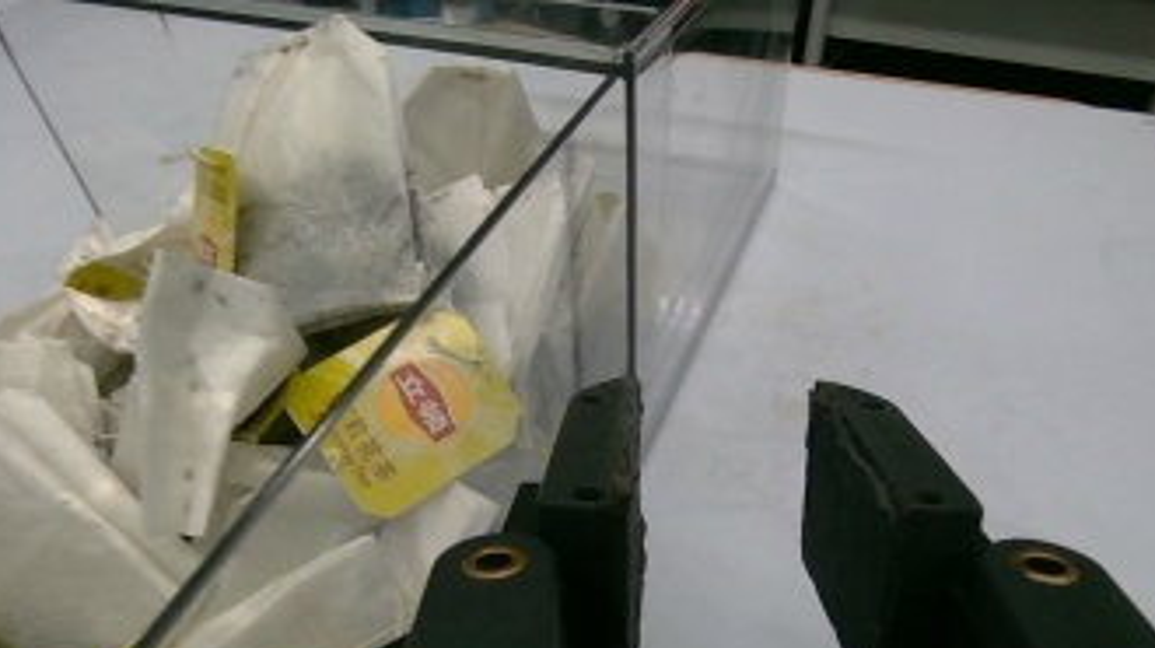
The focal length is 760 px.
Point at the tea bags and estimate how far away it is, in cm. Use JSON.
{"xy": [187, 352], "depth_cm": 11.0}
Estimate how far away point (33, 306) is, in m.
0.17
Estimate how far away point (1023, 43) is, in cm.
156.7
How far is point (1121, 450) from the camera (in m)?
0.22
